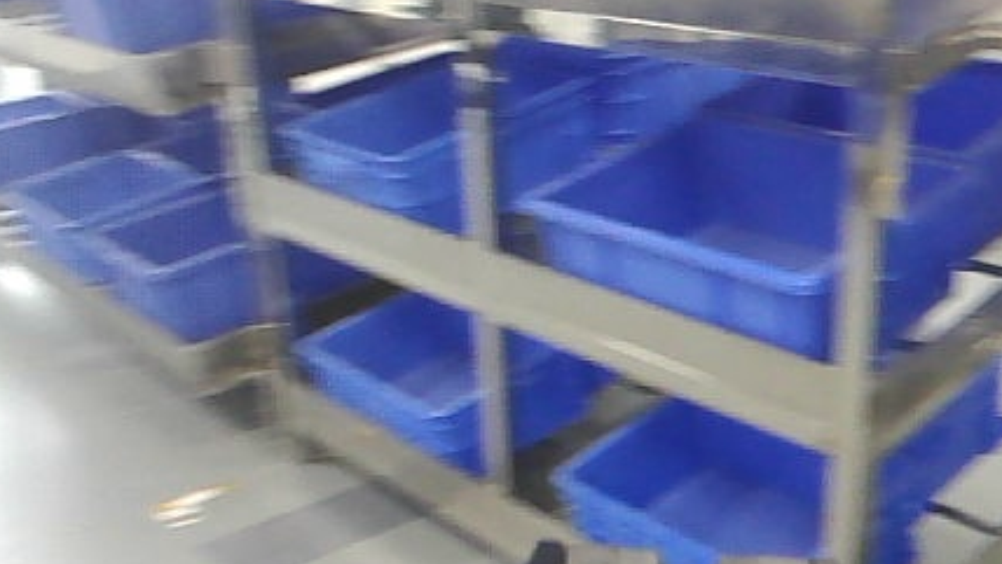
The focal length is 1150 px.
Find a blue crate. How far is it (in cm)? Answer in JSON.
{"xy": [71, 188], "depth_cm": 293.2}
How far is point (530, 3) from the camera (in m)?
1.414
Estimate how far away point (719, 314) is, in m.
1.348
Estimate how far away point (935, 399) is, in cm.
133.9
